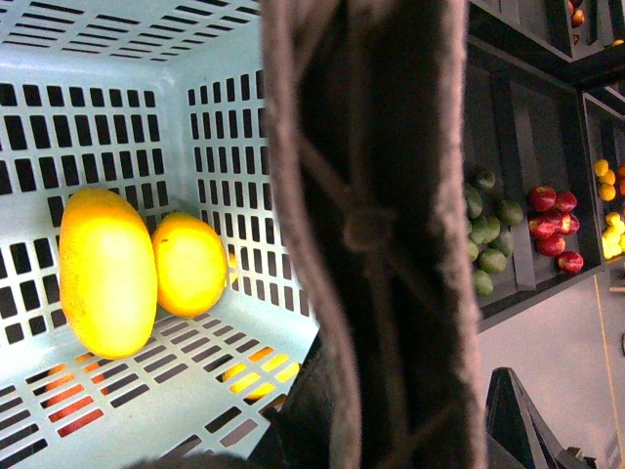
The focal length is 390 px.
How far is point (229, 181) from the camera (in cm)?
31.4
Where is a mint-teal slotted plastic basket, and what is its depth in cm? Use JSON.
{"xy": [210, 392], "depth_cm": 25.7}
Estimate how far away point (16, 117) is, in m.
0.258
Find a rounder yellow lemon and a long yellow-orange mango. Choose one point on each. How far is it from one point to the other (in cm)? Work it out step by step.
Rounder yellow lemon: pixel (190, 265), depth ≈ 30.2 cm
Long yellow-orange mango: pixel (105, 273), depth ≈ 25.2 cm
Difference in the image plane ≈ 4.0 cm
Depth difference = 30.2 - 25.2 = 5.0 cm
Total distance = √(difference in the image plane² + depth difference²) = √(4.0² + 5.0²) = 6.4 cm
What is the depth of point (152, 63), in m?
0.307
